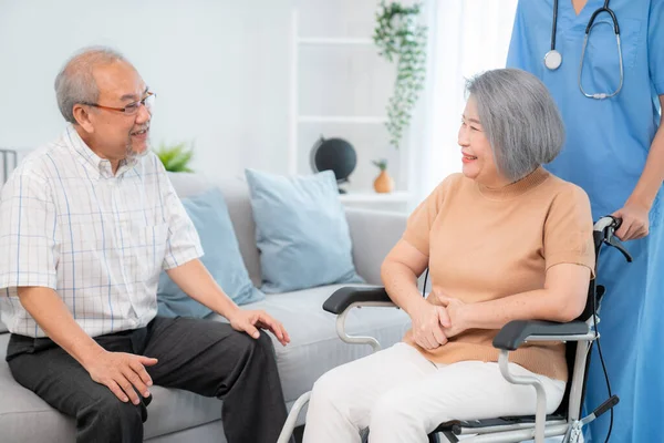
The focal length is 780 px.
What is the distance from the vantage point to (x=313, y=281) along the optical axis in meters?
2.75

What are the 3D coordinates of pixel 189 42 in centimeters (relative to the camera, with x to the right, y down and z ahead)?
(-71, -89, 387)

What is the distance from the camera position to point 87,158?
71.7 inches

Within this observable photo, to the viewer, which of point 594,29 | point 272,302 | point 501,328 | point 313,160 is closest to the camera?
point 501,328

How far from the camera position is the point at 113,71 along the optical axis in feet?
5.86

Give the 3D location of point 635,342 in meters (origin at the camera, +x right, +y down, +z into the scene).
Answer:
(0.68, 0.27, 1.74)

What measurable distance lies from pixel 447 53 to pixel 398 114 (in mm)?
382

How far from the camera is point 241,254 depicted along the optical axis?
9.04ft

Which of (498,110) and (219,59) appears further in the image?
(219,59)

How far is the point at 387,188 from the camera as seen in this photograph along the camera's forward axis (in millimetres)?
3973

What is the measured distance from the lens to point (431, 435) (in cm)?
148

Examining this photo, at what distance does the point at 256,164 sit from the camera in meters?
4.13

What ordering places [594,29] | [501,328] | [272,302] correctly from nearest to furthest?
[501,328], [594,29], [272,302]

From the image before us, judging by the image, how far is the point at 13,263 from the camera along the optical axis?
1.64m

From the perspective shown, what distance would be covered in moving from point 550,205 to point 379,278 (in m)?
1.34

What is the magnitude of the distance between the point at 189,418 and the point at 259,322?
0.98 ft

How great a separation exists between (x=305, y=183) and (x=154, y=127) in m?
1.22

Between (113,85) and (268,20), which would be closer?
(113,85)

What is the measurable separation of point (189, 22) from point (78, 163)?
221 centimetres

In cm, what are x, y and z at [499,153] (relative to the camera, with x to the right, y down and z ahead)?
(34, -14, 157)

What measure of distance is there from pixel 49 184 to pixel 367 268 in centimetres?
142

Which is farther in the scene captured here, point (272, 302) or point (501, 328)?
point (272, 302)

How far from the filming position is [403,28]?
150 inches
